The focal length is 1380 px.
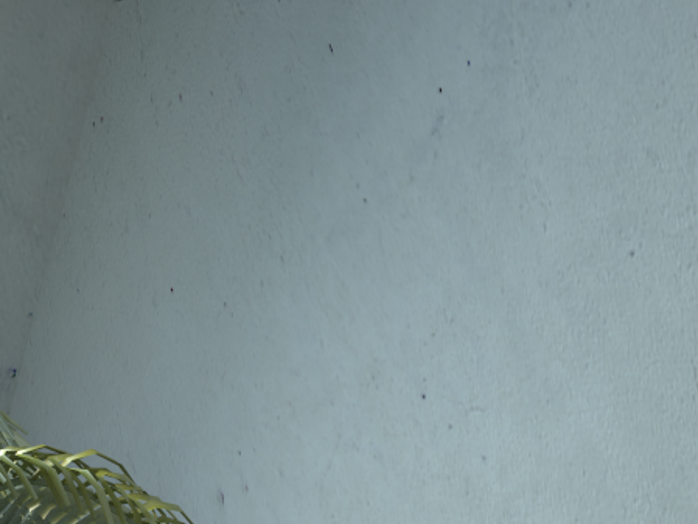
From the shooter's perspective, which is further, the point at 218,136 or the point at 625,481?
the point at 218,136

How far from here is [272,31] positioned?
2.09m

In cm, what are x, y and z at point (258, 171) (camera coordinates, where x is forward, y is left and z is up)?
(215, 14, 14)

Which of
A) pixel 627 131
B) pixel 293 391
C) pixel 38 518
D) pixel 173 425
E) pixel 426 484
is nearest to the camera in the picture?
pixel 38 518

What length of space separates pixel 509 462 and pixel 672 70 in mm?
587

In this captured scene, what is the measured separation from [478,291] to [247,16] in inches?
22.9

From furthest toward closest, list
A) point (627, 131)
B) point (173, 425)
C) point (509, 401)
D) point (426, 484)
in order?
1. point (173, 425)
2. point (426, 484)
3. point (509, 401)
4. point (627, 131)

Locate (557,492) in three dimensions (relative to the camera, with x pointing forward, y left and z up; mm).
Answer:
(1834, -280, -309)

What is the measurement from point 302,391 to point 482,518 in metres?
0.38

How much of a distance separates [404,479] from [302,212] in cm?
43

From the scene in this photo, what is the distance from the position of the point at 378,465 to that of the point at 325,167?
0.45 meters

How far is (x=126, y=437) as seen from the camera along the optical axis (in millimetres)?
2503

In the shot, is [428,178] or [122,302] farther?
[122,302]

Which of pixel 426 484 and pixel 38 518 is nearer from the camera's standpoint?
pixel 38 518

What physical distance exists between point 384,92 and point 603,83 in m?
0.37

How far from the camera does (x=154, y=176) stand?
7.66ft

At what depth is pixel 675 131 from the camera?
1.64m

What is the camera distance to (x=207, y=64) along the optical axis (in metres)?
2.20

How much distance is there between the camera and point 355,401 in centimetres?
208

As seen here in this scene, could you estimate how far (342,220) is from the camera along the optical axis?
2042mm

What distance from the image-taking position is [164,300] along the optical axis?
2.37m

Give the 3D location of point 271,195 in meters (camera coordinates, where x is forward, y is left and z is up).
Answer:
(2.14, 0.12, 0.10)

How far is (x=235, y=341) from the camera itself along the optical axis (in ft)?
7.39
